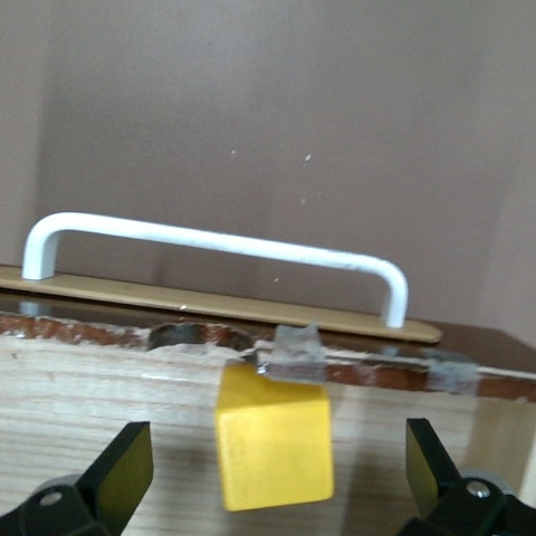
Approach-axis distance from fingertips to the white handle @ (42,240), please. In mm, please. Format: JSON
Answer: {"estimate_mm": 22}
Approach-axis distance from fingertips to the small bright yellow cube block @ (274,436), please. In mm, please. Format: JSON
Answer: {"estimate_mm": 14}
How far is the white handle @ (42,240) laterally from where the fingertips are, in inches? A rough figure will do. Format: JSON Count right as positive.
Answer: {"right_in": -4}
